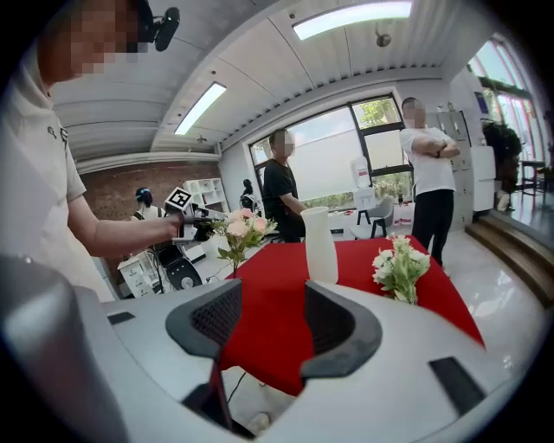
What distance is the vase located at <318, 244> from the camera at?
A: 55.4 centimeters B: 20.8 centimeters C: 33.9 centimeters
C: 33.9 centimeters
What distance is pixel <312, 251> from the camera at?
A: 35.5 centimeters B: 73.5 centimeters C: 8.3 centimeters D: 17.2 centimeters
A: 35.5 centimeters
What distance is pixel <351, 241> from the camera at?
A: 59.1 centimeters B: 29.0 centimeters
A: 59.1 centimeters
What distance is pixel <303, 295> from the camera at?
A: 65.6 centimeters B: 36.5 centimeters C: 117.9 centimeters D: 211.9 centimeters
B: 36.5 centimeters
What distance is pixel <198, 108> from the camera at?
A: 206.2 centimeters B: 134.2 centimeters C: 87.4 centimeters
B: 134.2 centimeters
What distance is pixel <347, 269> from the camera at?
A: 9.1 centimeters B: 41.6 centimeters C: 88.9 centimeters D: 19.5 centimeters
B: 41.6 centimeters
